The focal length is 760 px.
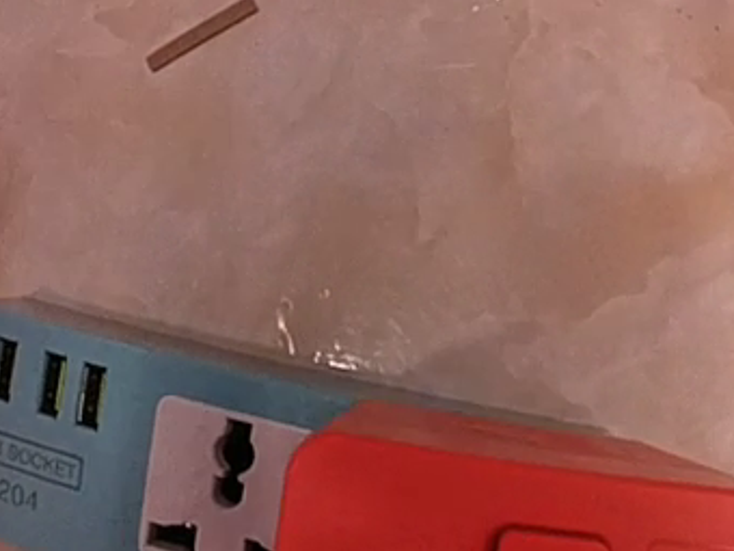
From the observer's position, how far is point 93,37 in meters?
0.185

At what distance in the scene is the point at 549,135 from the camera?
16.9cm

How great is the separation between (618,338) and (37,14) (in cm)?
17.1

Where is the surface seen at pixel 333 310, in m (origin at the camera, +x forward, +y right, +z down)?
(0.172, -0.008, 0.008)

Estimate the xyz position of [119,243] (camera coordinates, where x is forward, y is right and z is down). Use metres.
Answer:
(0.179, -0.060, -0.008)

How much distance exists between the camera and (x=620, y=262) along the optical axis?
165 mm

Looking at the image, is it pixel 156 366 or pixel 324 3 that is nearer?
pixel 156 366

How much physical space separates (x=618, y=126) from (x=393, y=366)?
7.5 centimetres

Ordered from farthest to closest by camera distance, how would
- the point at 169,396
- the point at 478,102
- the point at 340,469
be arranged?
the point at 478,102, the point at 169,396, the point at 340,469

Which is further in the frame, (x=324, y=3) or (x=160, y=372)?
(x=324, y=3)

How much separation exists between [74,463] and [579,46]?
0.475ft

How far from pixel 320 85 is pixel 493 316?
6.7 centimetres

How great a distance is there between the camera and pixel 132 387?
145 mm

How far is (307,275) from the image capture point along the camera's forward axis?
17.3 centimetres

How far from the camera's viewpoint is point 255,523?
140 millimetres

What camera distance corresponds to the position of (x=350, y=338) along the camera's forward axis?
17.1 cm

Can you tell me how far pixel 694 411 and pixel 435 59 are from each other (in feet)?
0.332

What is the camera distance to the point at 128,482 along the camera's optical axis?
14.4 centimetres

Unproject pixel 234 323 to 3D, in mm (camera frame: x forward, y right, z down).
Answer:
(174, -31, 11)

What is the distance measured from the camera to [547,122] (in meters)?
0.169

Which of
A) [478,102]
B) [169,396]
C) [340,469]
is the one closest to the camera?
[340,469]

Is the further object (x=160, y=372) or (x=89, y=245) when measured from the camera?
(x=89, y=245)

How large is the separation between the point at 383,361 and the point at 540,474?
0.311ft
